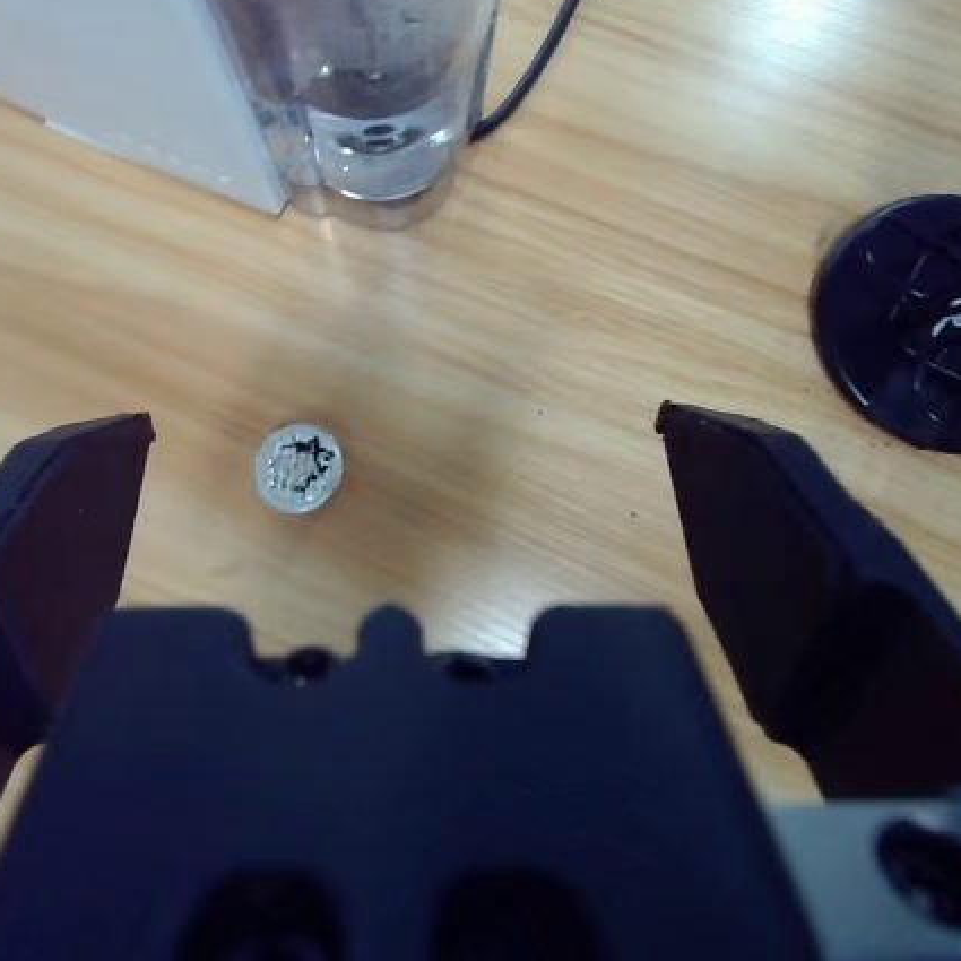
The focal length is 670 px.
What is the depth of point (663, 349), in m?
0.286
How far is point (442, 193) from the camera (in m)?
0.289
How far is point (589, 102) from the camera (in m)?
0.304
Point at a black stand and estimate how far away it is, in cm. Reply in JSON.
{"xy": [948, 329], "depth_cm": 26.9}
